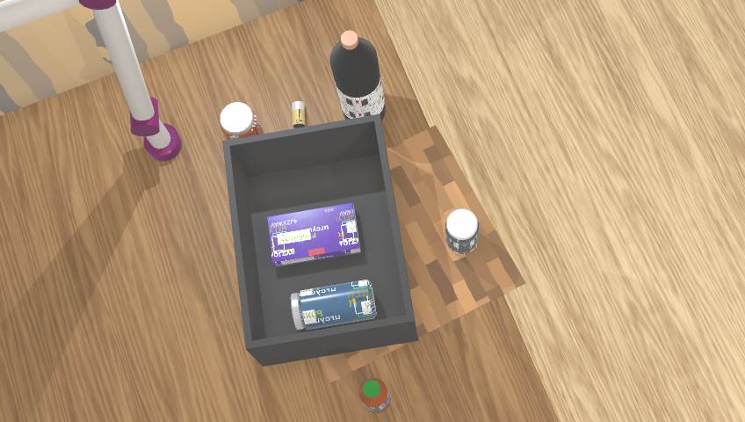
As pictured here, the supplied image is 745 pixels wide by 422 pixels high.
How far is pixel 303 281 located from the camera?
206.1 centimetres

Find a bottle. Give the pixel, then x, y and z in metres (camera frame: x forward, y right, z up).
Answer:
(374,395), at (1.854, 0.004, -0.322)

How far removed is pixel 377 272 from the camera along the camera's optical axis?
6.741 feet

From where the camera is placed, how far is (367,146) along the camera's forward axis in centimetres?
208.5

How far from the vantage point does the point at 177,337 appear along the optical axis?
2.049 meters

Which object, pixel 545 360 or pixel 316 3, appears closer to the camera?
pixel 316 3

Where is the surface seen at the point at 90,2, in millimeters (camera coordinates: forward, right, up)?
(1582, -420, 312)

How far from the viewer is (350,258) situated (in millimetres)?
2068

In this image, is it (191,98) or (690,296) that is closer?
(191,98)

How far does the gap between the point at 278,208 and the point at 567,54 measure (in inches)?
54.29

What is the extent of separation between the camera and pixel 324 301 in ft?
6.454

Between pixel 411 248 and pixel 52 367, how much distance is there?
0.733 m

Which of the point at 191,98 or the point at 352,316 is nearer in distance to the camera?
the point at 352,316

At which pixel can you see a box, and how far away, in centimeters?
(314, 235), 205.2 centimeters

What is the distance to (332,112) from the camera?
7.133 ft

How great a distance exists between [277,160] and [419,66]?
120.0cm

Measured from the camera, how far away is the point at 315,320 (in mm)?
1972

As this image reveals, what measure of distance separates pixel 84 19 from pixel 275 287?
0.632 meters

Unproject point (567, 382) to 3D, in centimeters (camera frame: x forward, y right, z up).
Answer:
(285.2, 52.4, -46.2)
